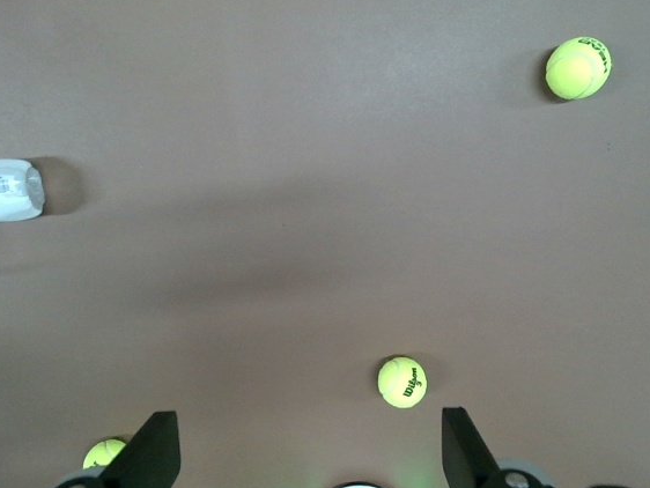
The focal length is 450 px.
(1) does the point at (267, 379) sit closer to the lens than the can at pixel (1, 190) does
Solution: No.
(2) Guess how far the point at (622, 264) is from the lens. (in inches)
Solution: About 23.4 in.
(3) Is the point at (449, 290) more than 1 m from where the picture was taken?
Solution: No.
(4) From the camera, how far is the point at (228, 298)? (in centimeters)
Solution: About 63.3 cm.
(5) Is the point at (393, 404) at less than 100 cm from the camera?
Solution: Yes.
